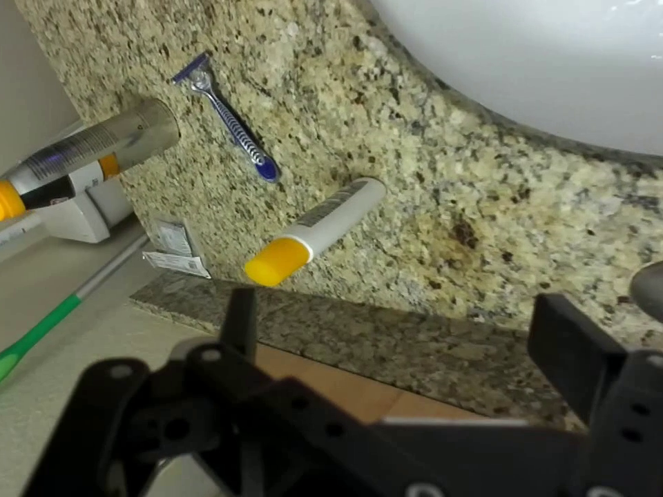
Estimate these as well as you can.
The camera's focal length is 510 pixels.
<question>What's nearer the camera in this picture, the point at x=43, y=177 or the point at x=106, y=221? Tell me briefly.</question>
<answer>The closer one is the point at x=43, y=177.</answer>
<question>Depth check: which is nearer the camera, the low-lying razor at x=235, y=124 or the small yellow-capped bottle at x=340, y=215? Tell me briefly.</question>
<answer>The small yellow-capped bottle is nearer.</answer>
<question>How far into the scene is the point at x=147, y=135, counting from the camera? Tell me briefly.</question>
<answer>50.5 cm, roughly.</answer>
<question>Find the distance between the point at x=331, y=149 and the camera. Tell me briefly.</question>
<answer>Estimated at 38.8 cm.</answer>
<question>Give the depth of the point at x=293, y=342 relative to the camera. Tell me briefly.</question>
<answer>Roughly 45.2 cm from the viewpoint.</answer>
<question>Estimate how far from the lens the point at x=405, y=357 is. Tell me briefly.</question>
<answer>37.6 cm or so.</answer>
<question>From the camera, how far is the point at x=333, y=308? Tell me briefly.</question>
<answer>Looks like 47.8 cm.</answer>
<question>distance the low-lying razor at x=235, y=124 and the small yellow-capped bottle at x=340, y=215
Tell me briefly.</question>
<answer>approx 16.1 cm</answer>
